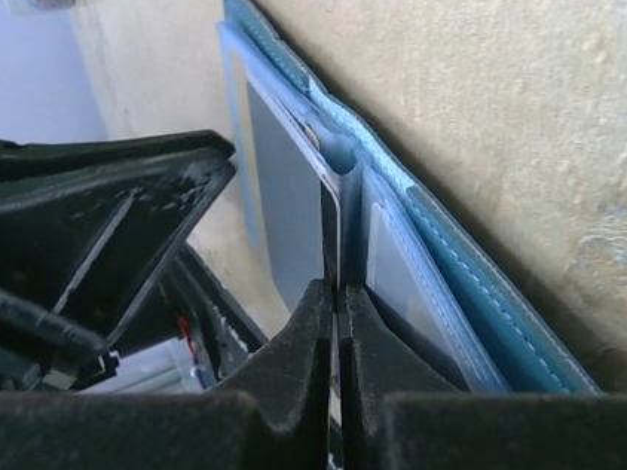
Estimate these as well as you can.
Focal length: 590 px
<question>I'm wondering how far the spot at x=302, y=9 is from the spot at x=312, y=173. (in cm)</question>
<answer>4.0 centimeters</answer>
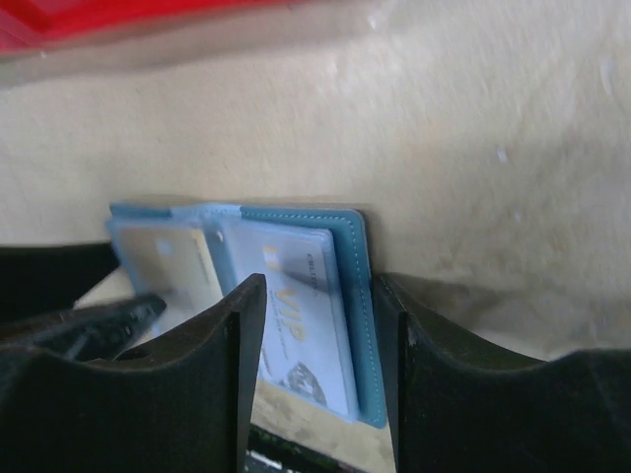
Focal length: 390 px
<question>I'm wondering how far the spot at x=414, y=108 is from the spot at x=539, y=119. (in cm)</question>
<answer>3.4 centimeters</answer>
